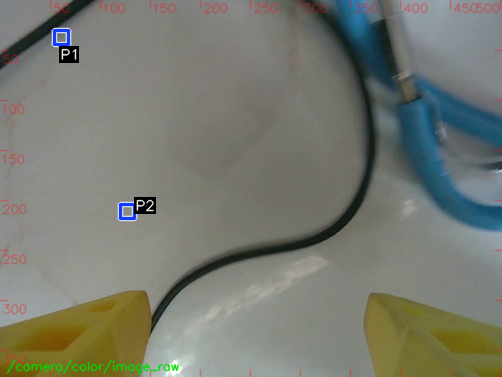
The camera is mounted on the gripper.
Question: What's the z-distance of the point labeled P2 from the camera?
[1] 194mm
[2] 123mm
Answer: [2] 123mm

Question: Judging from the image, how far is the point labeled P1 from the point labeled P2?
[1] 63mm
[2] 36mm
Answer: [1] 63mm

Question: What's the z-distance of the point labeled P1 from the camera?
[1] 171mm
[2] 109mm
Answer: [2] 109mm

